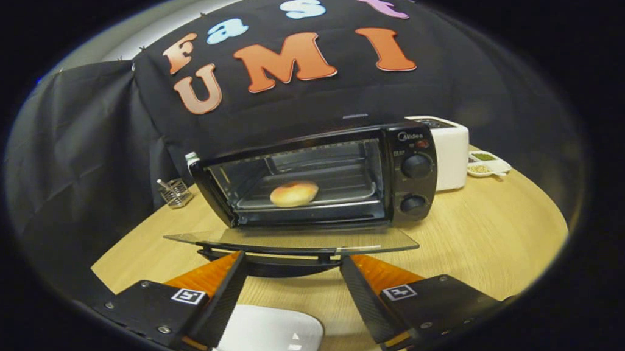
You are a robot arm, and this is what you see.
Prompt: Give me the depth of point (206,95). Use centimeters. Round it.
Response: 80 cm

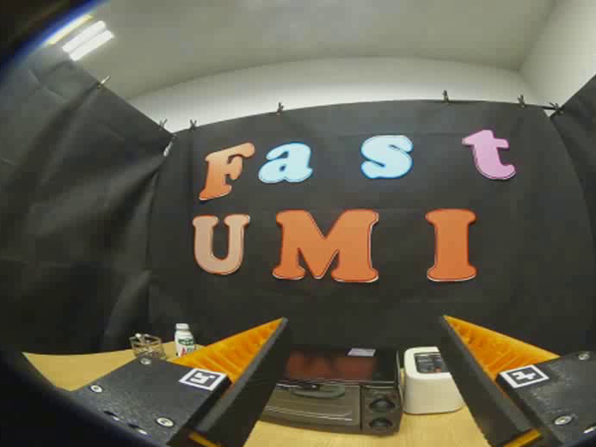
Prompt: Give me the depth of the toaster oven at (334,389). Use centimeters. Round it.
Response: 37 cm

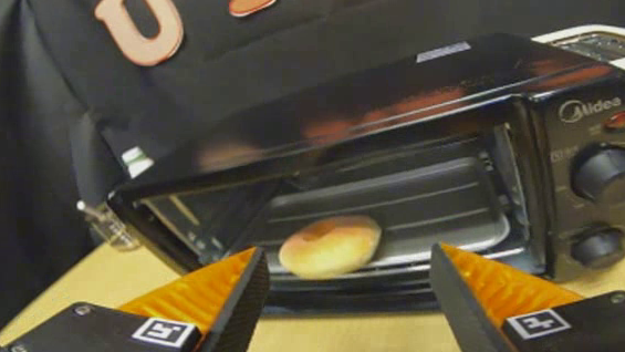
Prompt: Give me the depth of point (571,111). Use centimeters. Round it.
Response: 12 cm

